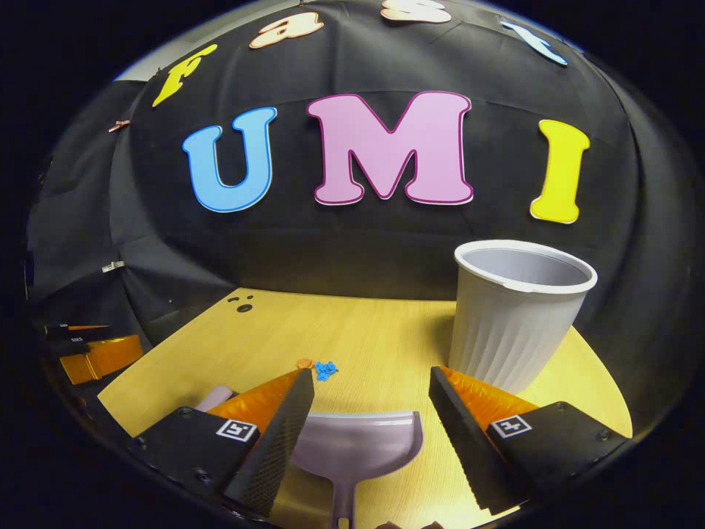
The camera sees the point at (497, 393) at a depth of 8.8 cm.
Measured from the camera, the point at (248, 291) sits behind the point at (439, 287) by 21.3 cm.
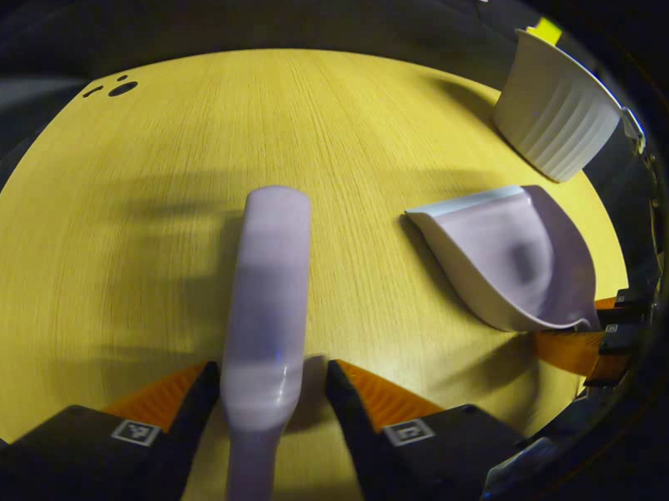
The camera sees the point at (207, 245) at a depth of 16.2 cm.
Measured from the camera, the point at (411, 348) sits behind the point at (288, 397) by 6.5 cm.
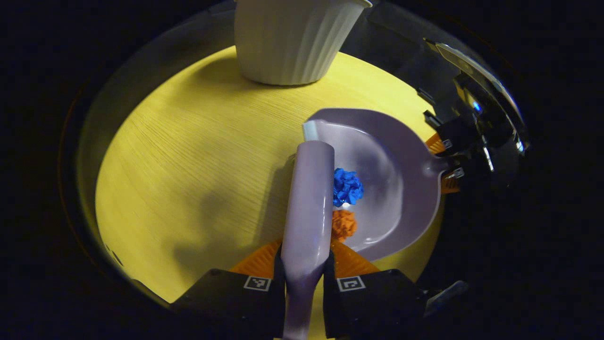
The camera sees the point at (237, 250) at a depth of 15.7 cm.
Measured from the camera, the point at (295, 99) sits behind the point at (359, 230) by 6.3 cm.
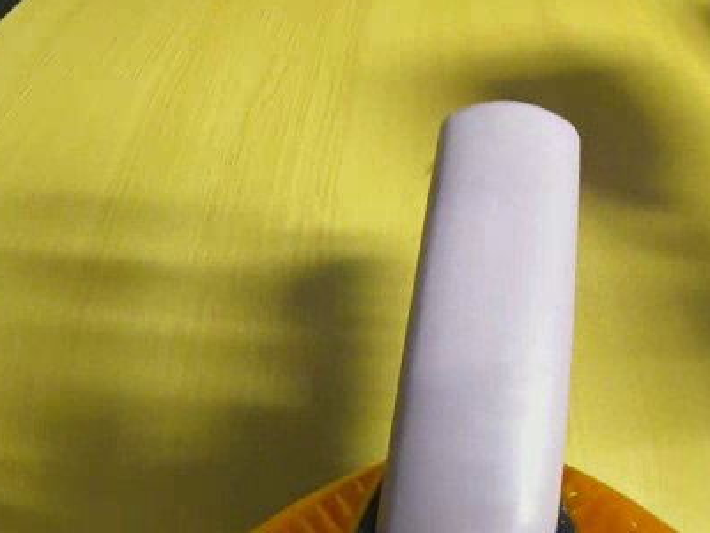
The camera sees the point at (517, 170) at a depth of 12.5 cm.
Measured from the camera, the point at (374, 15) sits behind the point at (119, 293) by 12.7 cm.
